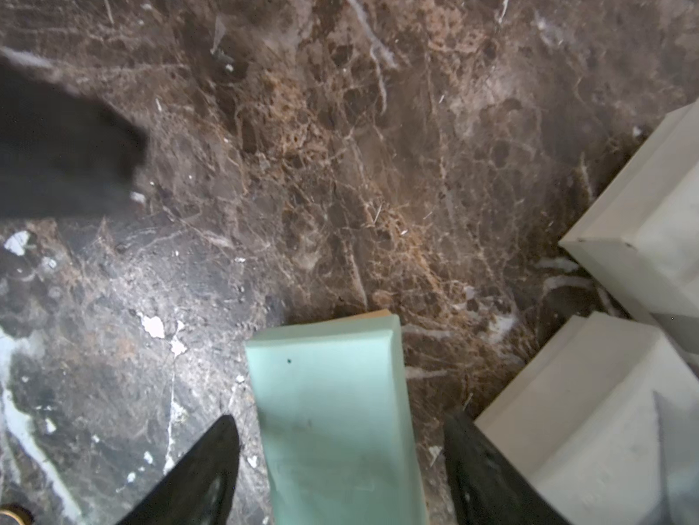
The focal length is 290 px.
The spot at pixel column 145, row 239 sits 11.8 cm from the camera.
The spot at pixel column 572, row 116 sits 13.1 cm from the camera.
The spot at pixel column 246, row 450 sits 12.4 cm from the camera.
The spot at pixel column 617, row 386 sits 9.7 cm from the camera.
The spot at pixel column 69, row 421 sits 11.8 cm from the camera.
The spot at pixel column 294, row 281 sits 12.3 cm from the camera.
